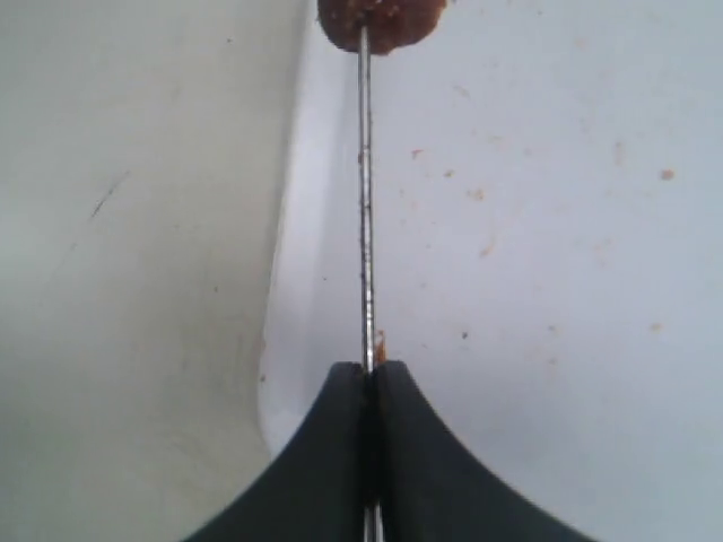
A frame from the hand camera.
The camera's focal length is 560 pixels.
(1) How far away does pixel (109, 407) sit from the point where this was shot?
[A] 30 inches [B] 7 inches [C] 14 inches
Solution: C
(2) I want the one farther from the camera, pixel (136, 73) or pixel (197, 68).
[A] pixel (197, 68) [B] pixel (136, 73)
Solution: B
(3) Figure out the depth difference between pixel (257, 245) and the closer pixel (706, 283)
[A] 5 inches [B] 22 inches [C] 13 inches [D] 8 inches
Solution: A
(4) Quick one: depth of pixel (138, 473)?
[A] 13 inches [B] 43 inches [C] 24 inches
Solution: A
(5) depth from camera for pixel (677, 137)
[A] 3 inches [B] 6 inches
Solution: B
